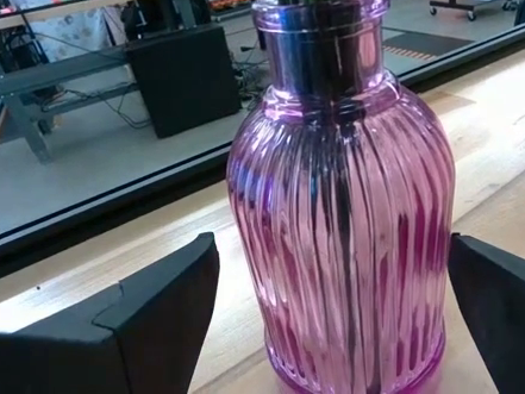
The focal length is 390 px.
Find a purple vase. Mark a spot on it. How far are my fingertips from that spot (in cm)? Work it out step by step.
Where the fingertips would meet: at (335, 251), depth ≈ 11.0 cm
Purple vase: at (342, 172), depth ≈ 9.0 cm
Forward = object depth - fingertip depth = 9.0 - 11.0 = -2.0 cm
Right of the fingertips ≈ 0.0 cm
Down from the fingertips ≈ -2.2 cm
Distance = √(forward² + right² + down²) = √((-2.0)² + 0.0² + (-2.2)²) = 3.0 cm
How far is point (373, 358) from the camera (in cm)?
11.3
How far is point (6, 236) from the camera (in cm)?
22.5
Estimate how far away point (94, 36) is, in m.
3.444
